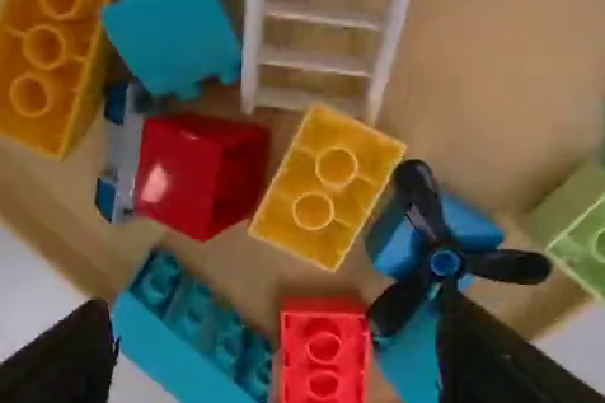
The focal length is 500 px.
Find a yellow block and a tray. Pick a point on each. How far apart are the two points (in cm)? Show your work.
Yellow block: at (339, 162), depth ≈ 15.3 cm
Tray: at (539, 9), depth ≈ 16.0 cm
Gap in the image plane ≈ 8.2 cm
Depth gap = 16.0 − 15.3 = 0.7 cm
Distance = √(gap in the image plane² + depth gap²) = √(8.2² + 0.7²) = 8.2 cm
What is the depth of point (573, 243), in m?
0.155
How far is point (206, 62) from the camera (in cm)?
14.6
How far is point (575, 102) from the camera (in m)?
0.165
